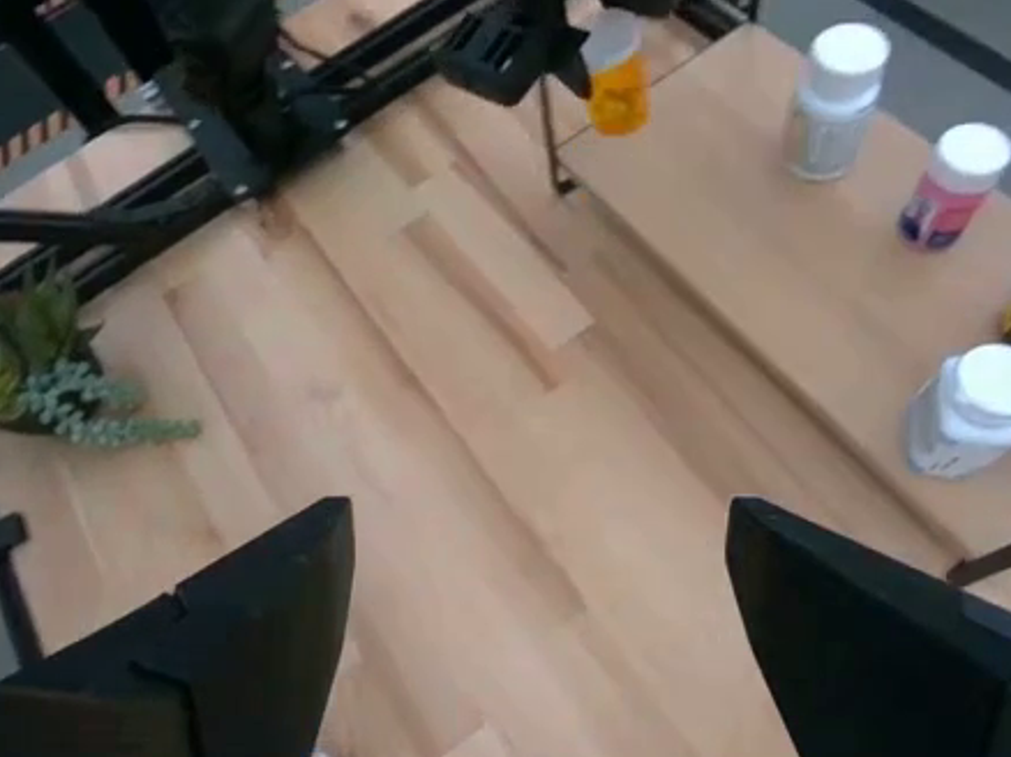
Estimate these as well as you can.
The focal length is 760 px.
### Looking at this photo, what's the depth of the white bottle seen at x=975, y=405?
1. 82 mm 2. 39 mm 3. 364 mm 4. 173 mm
3.

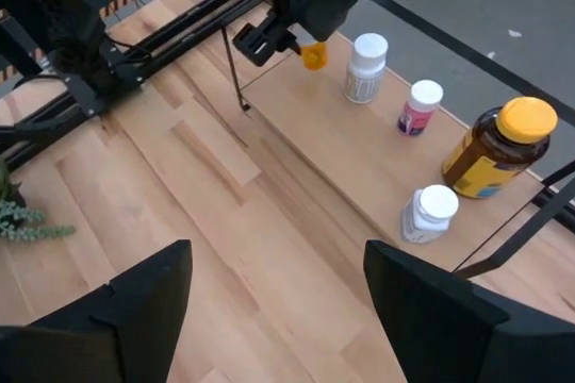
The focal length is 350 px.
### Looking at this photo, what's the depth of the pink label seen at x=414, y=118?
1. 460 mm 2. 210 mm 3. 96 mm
1.

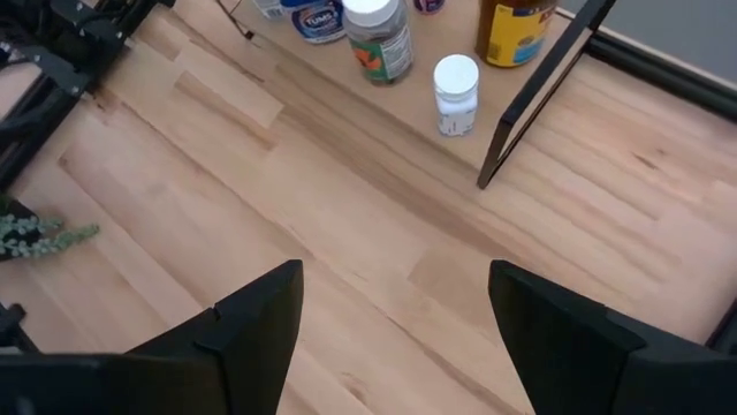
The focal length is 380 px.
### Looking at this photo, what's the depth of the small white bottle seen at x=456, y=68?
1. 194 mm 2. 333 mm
2.

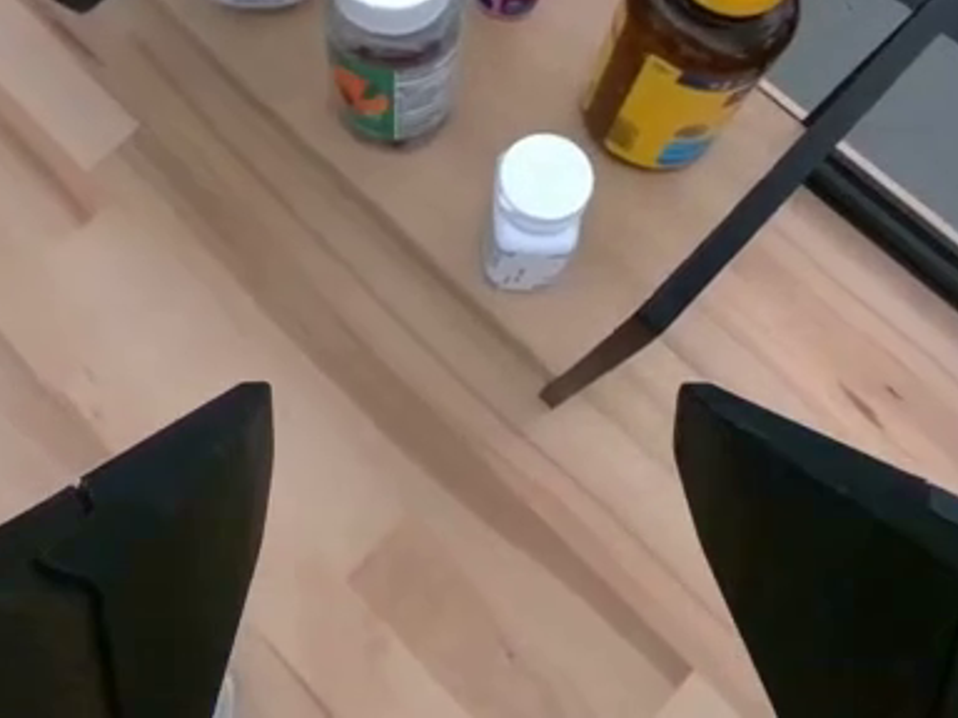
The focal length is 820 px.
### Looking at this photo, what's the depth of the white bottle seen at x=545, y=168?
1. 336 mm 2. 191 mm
1.

